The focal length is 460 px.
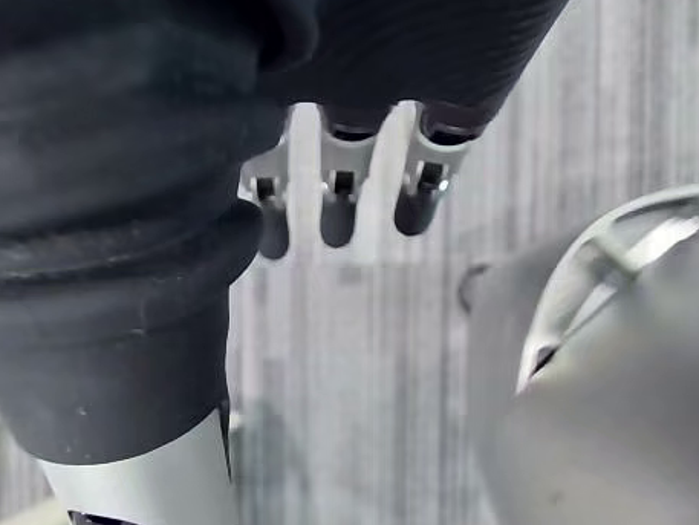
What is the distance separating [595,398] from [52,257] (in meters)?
0.113

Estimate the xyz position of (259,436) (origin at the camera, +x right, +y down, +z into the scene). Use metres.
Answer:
(-0.126, 0.242, 0.619)

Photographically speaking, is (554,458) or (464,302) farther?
(464,302)

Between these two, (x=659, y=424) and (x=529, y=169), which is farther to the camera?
(x=529, y=169)

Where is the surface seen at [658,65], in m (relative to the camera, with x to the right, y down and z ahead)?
(0.357, -0.226, 0.559)

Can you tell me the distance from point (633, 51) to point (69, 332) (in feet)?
2.233

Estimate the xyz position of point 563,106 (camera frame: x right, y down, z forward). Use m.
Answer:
(0.256, -0.184, 0.575)

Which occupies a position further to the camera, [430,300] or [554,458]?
[430,300]

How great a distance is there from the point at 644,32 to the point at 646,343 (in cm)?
60.4

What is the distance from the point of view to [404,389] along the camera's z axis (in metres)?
0.581

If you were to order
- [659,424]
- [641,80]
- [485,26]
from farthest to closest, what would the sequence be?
[641,80] > [659,424] > [485,26]

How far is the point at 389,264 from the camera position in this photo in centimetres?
60.3

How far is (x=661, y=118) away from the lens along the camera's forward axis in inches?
21.69

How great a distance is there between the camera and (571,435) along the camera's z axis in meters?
0.107

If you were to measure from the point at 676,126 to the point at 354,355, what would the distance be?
0.464m

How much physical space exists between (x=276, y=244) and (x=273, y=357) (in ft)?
1.682

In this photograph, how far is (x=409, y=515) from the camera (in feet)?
1.842

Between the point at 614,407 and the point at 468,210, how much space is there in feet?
1.640

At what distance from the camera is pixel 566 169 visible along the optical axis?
0.564 m

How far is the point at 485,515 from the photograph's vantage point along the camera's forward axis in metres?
0.541

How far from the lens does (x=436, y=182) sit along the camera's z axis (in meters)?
0.140

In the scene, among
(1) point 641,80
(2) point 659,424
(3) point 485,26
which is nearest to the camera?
(3) point 485,26

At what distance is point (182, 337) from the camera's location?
2.11 inches
